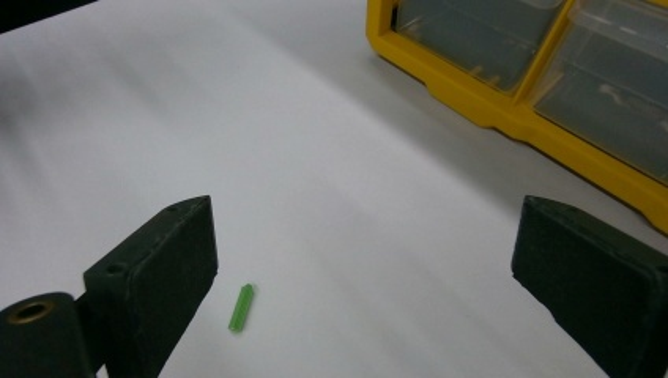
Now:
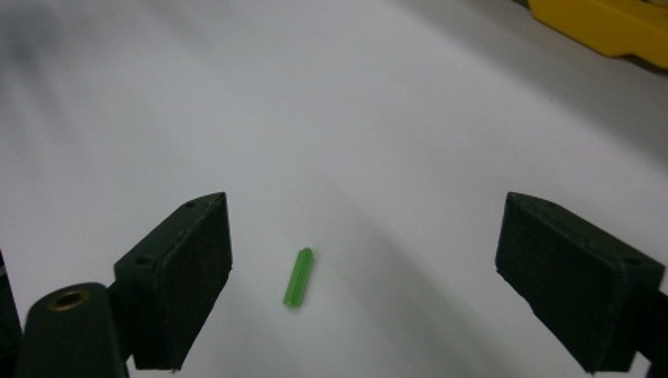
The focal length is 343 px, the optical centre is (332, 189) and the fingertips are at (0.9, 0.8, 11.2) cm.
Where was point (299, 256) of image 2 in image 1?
[242, 291]
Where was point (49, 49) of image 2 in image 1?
[28, 115]
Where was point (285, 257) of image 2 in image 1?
[230, 291]
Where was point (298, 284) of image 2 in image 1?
[240, 313]
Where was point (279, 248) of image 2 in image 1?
[225, 284]
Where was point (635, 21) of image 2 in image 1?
[491, 106]
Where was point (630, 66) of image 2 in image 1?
[497, 135]
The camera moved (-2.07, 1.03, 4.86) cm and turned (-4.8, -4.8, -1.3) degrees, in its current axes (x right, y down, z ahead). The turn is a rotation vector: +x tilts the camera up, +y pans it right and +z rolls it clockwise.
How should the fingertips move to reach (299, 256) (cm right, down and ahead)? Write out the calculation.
In image 1: (242, 291)
Lens distortion: small
Without the rotation = (242, 291) rotated by (4.8, 4.8, 1.3) degrees = (272, 257)
Disparity in x = 272 − 299 = -27 px
Pixels from centre = 272 − 332 = -60 px
Depth = (focal length × move right − pixels from centre × move ahead) / disparity = (343 × (-2.07) − (-60) × 4.86) / (-27) = (-710.01 − (-291.6)) / (-27) = -418.41 / (-27) = 15.5 cm
Right of the camera = (x − centre x) × depth / focal length = (299 − 332) × 15.5 / 343 = -1.5 cm
Down from the camera = (y − centre y) × depth / focal length = (256 − 189) × 15.5 / 343 = 3.0 cm
From the fingertips = (right, down, depth) − fingertips = (-1.5, 3.0, 15.5) − (0.9, 0.8, 11.2) = (-2.4, 2.2, 4.3) cm
Between the fingers? no
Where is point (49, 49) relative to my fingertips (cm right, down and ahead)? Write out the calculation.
In image 1: (28, 115)
Lens distortion: small
Without the rotation = (28, 115) rotated by (4.8, 4.8, 1.3) degrees = (72, 84)
Disparity in y = 84 − 49 = 35 px
Pixels from centre = 84 − 189 = -105 px
Depth = (focal length × move down − pixels from centre × move ahead) / disparity = (343 × 1.03 − (-105) × 4.86) / 35 = (353.29 − (-510.3)) / 35 = 863.59 / 35 = 24.7 cm
Right of the camera ≈ -20.6 cm
Down from the camera ≈ -10.2 cm
From the fingertips = (right, down, depth) − fingertips = (-20.6, -10.2, 24.7) − (0.9, 0.8, 11.2) = (-21.5, -11.0, 13.5) cm
Between the fingers? no
